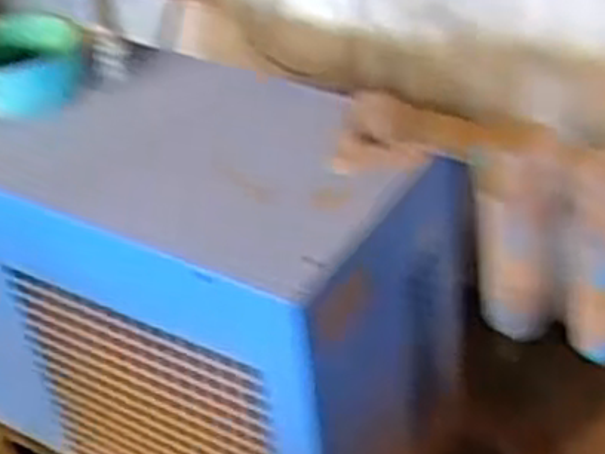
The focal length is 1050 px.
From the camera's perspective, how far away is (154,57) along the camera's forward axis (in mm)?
1524

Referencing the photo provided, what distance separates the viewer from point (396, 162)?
4.212 ft

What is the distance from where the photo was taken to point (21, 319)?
4.925ft

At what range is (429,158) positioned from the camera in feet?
4.148

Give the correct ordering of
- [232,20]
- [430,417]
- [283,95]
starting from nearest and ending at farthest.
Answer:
[283,95]
[430,417]
[232,20]

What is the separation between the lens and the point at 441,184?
1.288m

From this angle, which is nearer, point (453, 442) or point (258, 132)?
point (258, 132)

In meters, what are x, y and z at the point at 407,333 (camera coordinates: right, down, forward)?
(0.149, 0.151, 1.496)

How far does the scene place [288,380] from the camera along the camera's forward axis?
1.225 metres

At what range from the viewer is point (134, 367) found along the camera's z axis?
141.1 centimetres

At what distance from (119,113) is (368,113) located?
1.306ft

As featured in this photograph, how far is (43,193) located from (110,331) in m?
0.265

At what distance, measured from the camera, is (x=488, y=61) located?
171.3 centimetres

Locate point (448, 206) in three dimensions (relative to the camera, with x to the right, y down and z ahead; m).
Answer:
(0.186, -0.026, 1.330)

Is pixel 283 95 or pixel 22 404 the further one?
pixel 22 404

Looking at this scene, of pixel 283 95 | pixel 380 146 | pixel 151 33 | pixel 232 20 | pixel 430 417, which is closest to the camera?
pixel 380 146

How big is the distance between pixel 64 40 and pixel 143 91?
16.8 centimetres

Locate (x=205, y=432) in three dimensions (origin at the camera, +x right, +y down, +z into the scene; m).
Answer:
(-0.128, 0.273, 1.419)

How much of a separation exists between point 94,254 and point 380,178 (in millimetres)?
359

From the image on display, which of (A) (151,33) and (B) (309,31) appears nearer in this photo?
(B) (309,31)

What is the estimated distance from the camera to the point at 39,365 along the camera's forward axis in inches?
61.12

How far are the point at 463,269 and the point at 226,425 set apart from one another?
380 mm

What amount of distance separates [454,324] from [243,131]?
1.332ft
